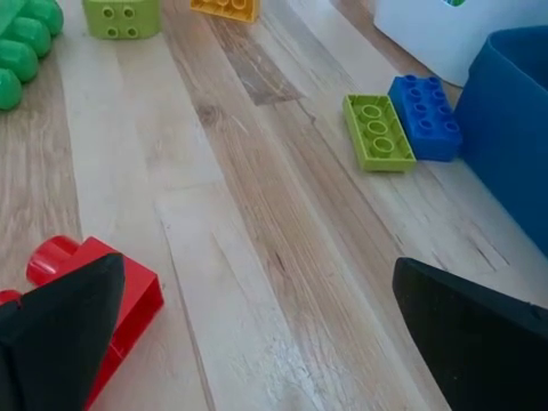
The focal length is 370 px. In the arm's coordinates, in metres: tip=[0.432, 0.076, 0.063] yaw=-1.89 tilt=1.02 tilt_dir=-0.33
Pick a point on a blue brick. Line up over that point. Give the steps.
Blue brick: at (417, 96)
Going straight down, the gripper lands at: (246, 350)
Error right in the image ≈ 0.121 m
Error up in the image ≈ 0.163 m
Image right, in the arm's axes = (cos(yaw), sin(yaw)) = (cos(-1.89), sin(-1.89)) = (-0.314, -0.949)
Image up, in the arm's axes = (-sin(yaw), cos(yaw)) = (0.949, -0.314)
Move = error right * image right + error up * image up = 0.121 * (-0.314, -0.949) + 0.163 * (0.949, -0.314) = (0.117, -0.166) m
New position = tip + move = (0.432, 0.076) + (0.117, -0.166) = (0.549, -0.090) m
Distance to move = sqrt(0.117^2 + (-0.166)^2) = 0.203 m
Lined up before the move (within 0.02 m)? 0.203 >= 0.02, so no
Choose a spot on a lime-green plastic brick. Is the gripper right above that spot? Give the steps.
Lime-green plastic brick: at (384, 153)
Going straight down, the gripper lands at: (246, 350)
Error right in the image ≈ 0.090 m
Error up in the image ≈ 0.117 m
Image right, in the arm's axes = (cos(yaw), sin(yaw)) = (cos(-1.89), sin(-1.89)) = (-0.314, -0.949)
Image up, in the arm's axes = (-sin(yaw), cos(yaw)) = (0.949, -0.314)
Move = error right * image right + error up * image up = 0.090 * (-0.314, -0.949) + 0.117 * (0.949, -0.314) = (0.083, -0.122) m
New position = tip + move = (0.432, 0.076) + (0.083, -0.122) = (0.515, -0.046) m
Distance to move = sqrt(0.083^2 + (-0.122)^2) = 0.148 m
Lined up (within 0.02 m)? 0.148 >= 0.02, so no
